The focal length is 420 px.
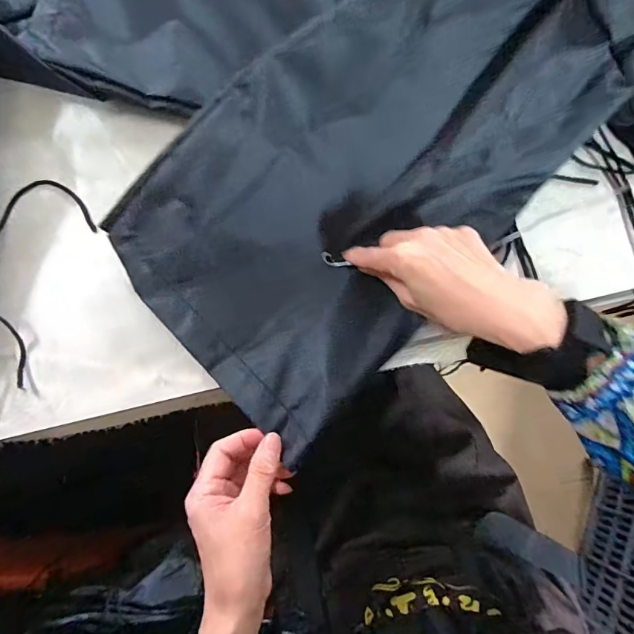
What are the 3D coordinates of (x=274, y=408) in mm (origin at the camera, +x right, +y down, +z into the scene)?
(-35, 73, 341)

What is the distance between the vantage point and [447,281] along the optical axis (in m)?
0.299

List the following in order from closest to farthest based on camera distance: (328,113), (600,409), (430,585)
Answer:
(600,409), (328,113), (430,585)

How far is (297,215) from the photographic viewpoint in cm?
36.4

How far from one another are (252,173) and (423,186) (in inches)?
5.97

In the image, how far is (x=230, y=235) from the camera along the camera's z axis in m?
0.355

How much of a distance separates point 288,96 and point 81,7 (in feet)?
0.863

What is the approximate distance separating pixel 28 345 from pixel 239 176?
9.30 inches

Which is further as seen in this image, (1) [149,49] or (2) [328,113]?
(1) [149,49]

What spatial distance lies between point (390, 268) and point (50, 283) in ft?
0.996

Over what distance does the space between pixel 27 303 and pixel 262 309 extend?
21.0 centimetres

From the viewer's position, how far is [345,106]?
32.5 cm

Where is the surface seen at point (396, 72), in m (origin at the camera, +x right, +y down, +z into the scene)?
(0.060, -0.189, 0.322)

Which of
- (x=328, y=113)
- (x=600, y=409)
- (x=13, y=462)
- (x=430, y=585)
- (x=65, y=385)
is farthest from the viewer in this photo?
(x=13, y=462)

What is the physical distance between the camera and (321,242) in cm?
37.8

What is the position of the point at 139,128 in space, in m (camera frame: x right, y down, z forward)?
(-0.180, -0.190, 0.412)

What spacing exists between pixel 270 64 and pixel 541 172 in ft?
0.801

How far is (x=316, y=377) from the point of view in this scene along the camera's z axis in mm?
345

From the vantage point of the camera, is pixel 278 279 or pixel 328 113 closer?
pixel 328 113

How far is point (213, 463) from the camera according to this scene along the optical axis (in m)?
0.315

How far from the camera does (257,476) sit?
31.4 centimetres

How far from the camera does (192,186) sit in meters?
0.333

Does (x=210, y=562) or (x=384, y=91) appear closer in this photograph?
(x=210, y=562)
